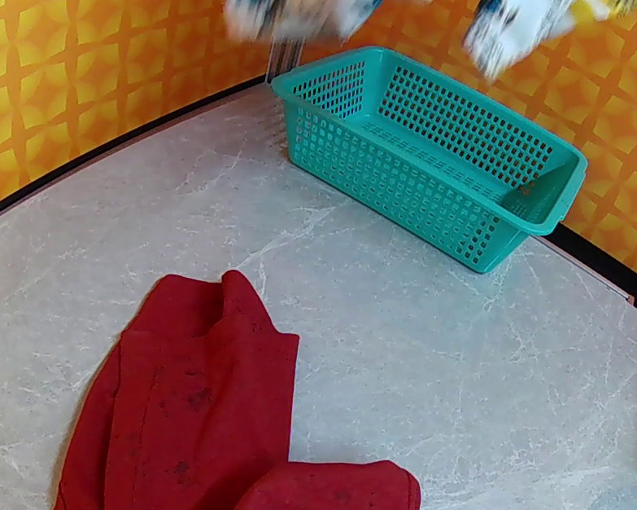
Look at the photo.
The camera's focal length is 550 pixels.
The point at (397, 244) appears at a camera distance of fifty-seven centimetres.
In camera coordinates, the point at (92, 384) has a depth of thirty-nine centimetres.
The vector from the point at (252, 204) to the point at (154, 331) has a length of twenty centimetres.
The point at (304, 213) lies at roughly fifty-eight centimetres from the camera.
